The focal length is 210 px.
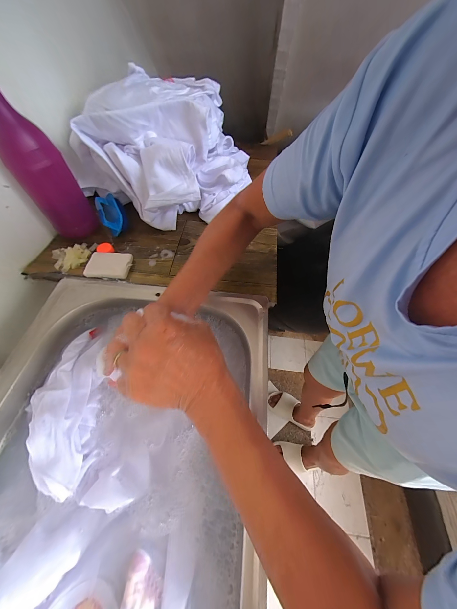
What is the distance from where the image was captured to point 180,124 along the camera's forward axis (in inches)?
16.08

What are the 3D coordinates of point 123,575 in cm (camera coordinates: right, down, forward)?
(-11.8, 30.3, 24.2)

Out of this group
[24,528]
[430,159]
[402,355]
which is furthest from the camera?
[24,528]

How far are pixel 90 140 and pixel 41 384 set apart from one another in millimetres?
449

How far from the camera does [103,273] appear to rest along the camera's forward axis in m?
0.413

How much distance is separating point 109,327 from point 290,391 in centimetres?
96.2

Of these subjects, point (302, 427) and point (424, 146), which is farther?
point (302, 427)

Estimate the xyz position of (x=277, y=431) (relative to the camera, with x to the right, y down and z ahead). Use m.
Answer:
(0.231, 0.599, 1.003)

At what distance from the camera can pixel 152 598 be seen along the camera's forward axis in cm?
23.2

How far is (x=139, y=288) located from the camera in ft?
1.346

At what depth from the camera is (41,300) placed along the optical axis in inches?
17.69

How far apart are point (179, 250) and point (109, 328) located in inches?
8.32

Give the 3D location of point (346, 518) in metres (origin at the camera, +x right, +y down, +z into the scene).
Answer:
(0.463, 0.845, 0.838)

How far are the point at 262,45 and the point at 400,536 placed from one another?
72.52 inches

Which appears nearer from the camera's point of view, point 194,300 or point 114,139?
point 194,300

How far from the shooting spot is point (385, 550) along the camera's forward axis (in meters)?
0.780

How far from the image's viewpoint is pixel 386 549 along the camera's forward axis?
0.782m

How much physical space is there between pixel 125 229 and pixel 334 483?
4.013ft

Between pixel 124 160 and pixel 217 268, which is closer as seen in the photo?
pixel 217 268

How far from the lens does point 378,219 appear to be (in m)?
0.171

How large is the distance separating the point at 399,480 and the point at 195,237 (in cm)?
62.4

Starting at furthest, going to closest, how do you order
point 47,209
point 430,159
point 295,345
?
point 295,345, point 47,209, point 430,159

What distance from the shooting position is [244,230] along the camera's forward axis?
13.22 inches
